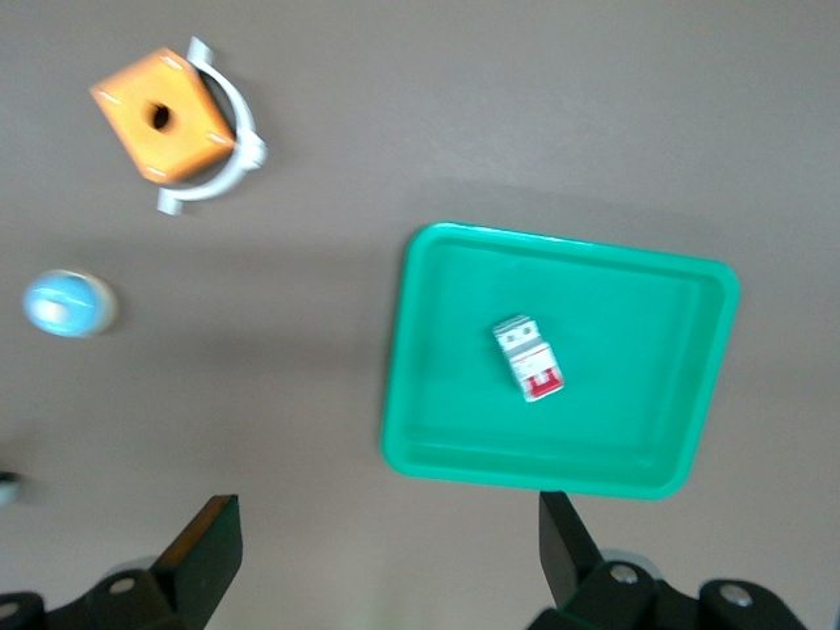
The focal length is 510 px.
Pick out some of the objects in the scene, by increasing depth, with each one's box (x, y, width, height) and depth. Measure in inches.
- blue round lid jar: [24, 270, 93, 67], 18.0 in
- white curved plastic bracket: [158, 37, 108, 178], 18.0 in
- green plastic tray: [382, 223, 357, 276], 20.7 in

